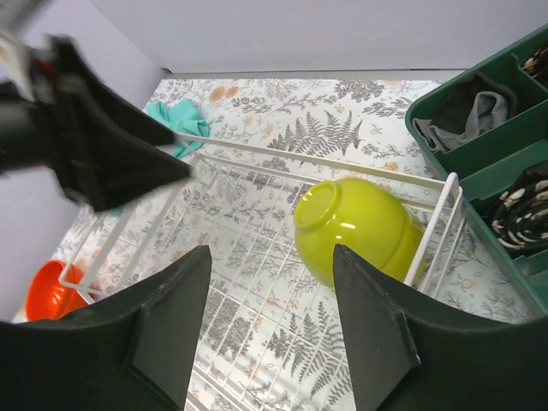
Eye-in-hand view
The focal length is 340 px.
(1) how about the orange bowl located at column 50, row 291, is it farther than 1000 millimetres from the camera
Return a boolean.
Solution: false
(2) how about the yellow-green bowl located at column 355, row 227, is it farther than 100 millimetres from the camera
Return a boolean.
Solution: true
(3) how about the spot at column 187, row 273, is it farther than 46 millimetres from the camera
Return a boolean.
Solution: true
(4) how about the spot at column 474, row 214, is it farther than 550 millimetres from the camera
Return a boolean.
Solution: false
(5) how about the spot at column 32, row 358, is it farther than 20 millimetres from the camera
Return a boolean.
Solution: true
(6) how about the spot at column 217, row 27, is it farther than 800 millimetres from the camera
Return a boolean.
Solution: false
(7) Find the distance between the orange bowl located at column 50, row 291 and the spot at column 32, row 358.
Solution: around 675 millimetres
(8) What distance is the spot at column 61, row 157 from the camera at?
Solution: around 229 millimetres
